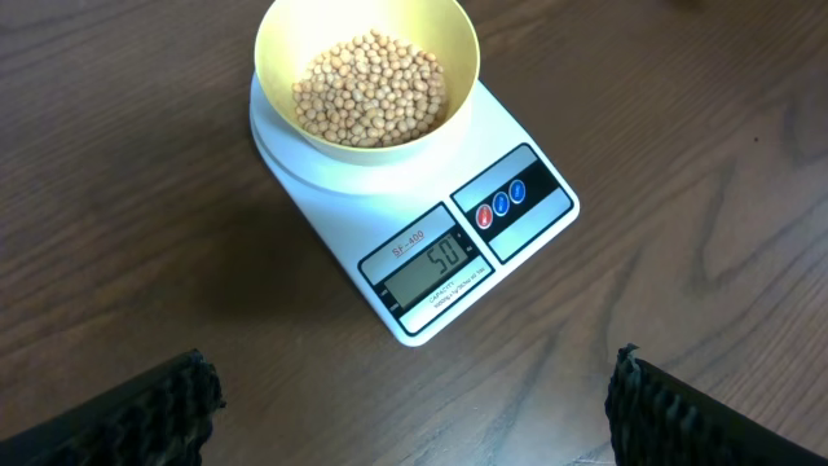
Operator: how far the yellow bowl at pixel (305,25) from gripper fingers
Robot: 22.7 centimetres
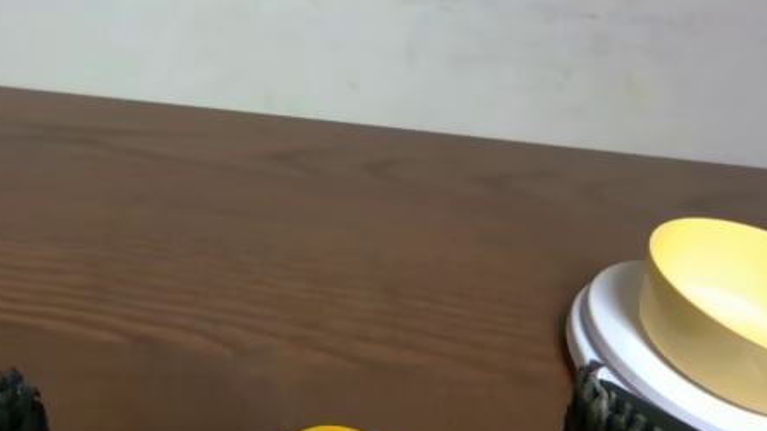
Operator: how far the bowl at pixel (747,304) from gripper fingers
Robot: 34.1 centimetres
